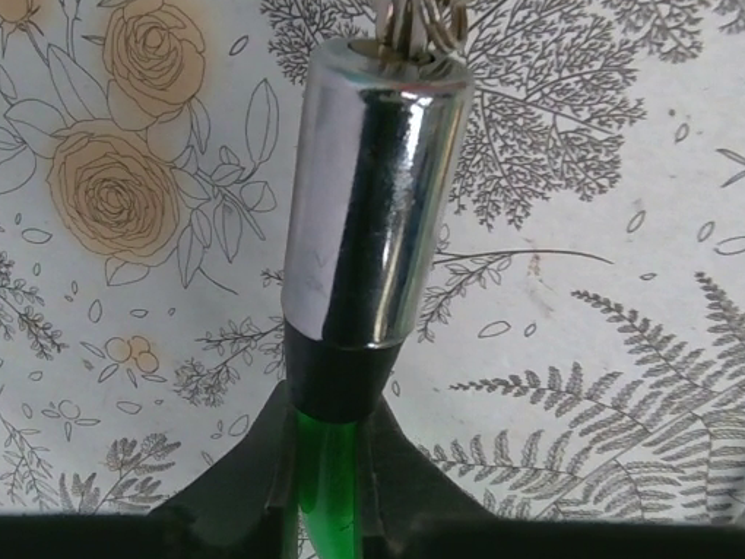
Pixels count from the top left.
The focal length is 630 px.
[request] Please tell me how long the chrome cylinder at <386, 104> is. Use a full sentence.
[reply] The actual length of the chrome cylinder at <386, 104> is close to 41 millimeters.
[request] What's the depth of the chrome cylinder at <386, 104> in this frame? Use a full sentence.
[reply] The range from the camera to the chrome cylinder at <386, 104> is 71 millimeters.
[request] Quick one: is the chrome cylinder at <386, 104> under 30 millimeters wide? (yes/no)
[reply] Yes
